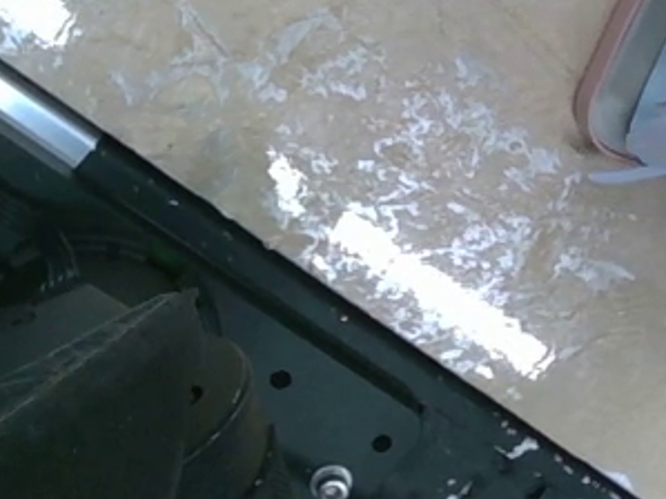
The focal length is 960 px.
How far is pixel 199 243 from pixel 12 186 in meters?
0.052

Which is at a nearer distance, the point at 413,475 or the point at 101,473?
the point at 101,473

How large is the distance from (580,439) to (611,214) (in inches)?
3.31

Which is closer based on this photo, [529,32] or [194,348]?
[194,348]

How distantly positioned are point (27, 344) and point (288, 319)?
5.03 inches

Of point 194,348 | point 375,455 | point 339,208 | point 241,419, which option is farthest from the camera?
point 375,455

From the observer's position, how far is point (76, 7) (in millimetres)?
270

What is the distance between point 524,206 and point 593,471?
10.7 centimetres

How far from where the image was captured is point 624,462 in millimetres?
340

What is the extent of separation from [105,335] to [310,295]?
0.572ft

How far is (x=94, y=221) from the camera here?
283 mm

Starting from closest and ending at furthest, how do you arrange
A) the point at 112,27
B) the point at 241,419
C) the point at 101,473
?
the point at 101,473
the point at 241,419
the point at 112,27

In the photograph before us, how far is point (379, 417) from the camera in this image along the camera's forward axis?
1.036 feet

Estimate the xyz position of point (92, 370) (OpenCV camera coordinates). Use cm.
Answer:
(-2.7, 1.4, 12.0)

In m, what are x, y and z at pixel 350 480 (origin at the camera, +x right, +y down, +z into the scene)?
(0.007, 0.073, 0.320)

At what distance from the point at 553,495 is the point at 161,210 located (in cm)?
16.8

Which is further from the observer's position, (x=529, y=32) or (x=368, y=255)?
(x=368, y=255)

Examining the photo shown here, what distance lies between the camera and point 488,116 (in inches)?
11.37

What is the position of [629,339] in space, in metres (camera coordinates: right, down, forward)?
(0.102, 0.032, 0.322)

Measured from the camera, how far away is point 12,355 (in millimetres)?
180

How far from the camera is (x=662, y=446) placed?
339 mm

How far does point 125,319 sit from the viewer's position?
0.138 m

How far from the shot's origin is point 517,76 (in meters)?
0.285
